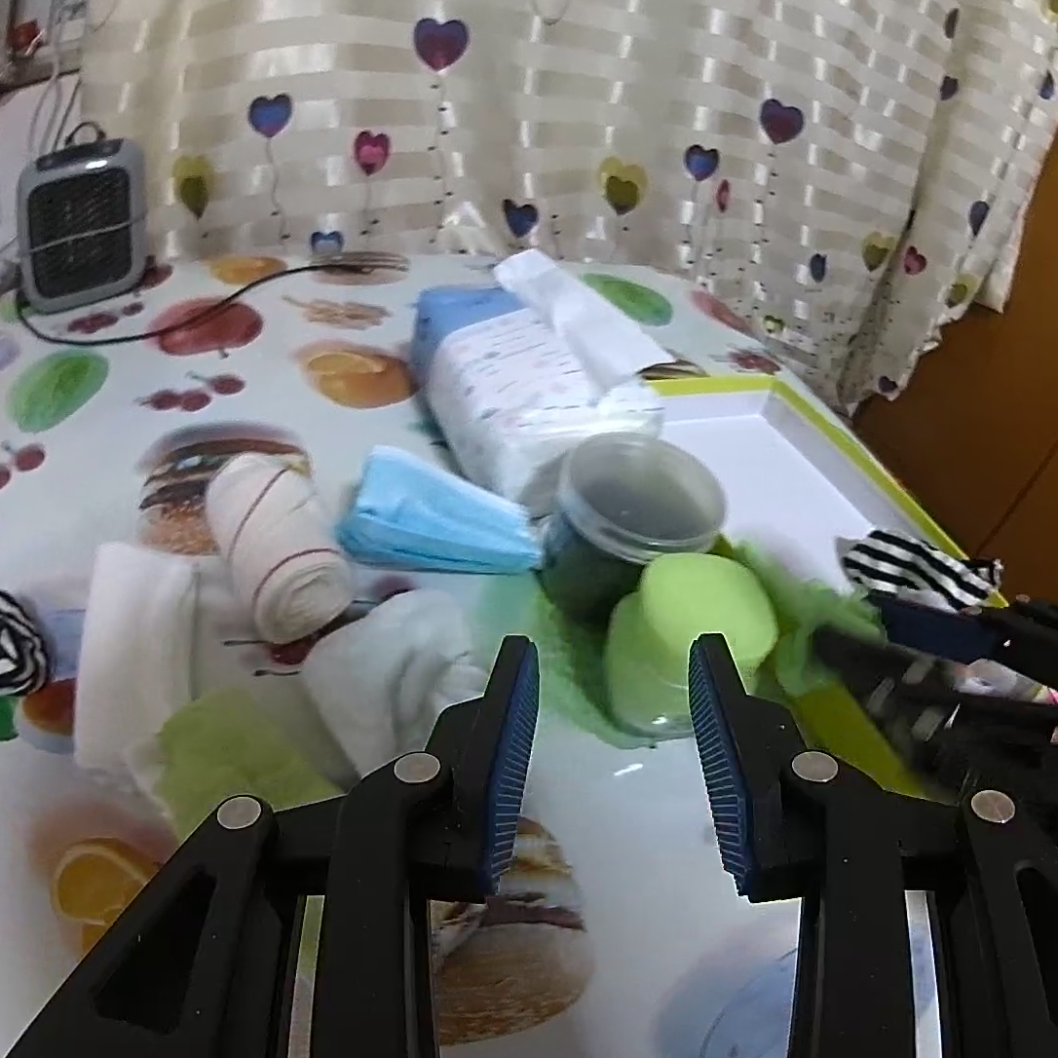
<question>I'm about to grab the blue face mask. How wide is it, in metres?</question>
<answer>Around 0.040 meters.</answer>
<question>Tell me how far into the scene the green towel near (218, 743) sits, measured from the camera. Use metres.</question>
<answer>Around 0.138 meters.</answer>
